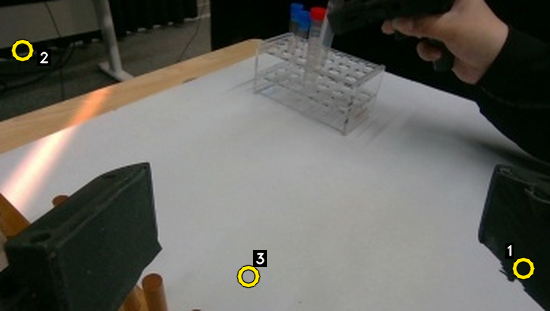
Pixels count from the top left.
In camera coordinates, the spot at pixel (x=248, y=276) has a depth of 26.1 cm.
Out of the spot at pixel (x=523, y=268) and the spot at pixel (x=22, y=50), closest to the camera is the spot at pixel (x=523, y=268).
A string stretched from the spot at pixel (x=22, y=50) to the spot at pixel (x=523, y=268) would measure 240.1 cm.
